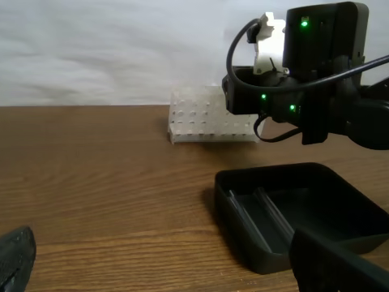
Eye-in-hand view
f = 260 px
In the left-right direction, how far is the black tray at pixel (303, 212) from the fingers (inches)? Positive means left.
-7.3
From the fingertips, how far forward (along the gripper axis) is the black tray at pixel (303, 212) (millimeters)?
223
